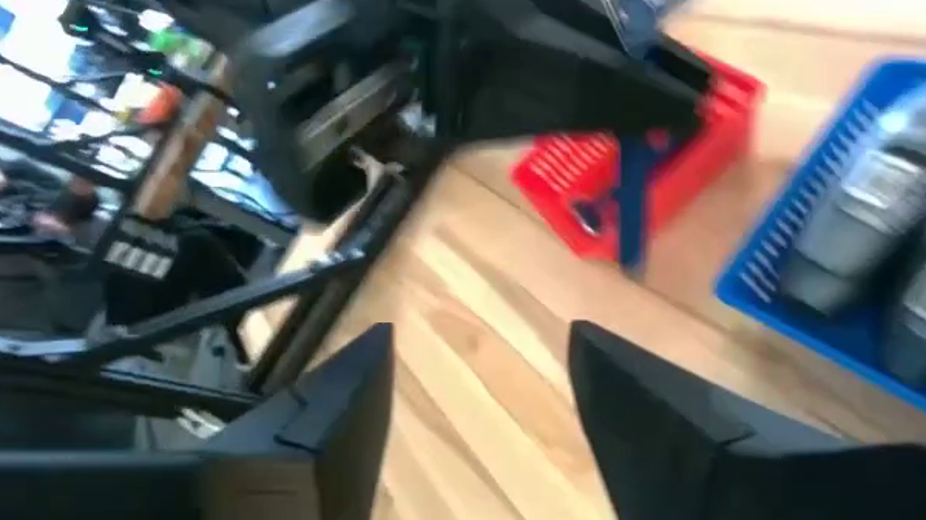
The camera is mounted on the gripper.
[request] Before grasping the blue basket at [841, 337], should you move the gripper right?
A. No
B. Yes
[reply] B
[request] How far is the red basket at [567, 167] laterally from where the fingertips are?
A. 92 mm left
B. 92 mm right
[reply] B
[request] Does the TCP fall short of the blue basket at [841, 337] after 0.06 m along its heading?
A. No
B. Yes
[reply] B
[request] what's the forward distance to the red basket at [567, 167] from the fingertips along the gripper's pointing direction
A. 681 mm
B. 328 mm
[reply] B
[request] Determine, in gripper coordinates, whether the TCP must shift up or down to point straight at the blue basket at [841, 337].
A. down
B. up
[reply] A
